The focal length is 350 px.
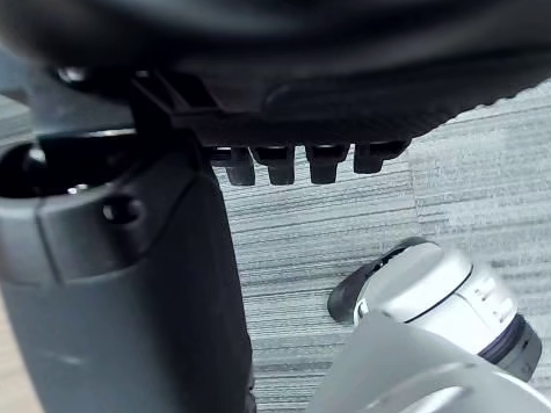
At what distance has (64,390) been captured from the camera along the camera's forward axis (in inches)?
2.04

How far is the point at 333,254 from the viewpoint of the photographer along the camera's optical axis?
0.55 m

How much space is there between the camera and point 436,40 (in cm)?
4.7

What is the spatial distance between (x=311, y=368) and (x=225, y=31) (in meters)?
0.56

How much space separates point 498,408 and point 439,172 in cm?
48.2

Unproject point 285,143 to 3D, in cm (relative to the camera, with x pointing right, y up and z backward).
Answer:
(0.3, 1.4, -8.2)

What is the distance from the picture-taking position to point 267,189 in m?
0.59

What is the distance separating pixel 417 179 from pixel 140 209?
1.792 feet

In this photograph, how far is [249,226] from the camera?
0.59 m

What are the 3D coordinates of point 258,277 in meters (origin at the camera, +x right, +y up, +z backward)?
(-0.028, -0.118, -0.570)

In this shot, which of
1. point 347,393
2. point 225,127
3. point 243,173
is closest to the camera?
point 225,127

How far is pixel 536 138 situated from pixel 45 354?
0.63 metres

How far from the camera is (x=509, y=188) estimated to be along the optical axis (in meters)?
0.51

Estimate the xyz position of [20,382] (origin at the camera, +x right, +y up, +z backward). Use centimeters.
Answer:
(-34.3, -23.7, -46.5)

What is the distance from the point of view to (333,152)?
11.0 cm

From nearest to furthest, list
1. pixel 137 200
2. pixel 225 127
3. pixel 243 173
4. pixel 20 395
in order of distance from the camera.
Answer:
1. pixel 137 200
2. pixel 225 127
3. pixel 243 173
4. pixel 20 395

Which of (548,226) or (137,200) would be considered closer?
(137,200)

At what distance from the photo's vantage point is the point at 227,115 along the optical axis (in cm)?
6.5

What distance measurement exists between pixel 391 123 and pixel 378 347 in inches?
6.17

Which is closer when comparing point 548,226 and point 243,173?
point 243,173

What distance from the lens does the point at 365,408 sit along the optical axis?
0.13 metres

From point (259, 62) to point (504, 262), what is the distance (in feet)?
1.85
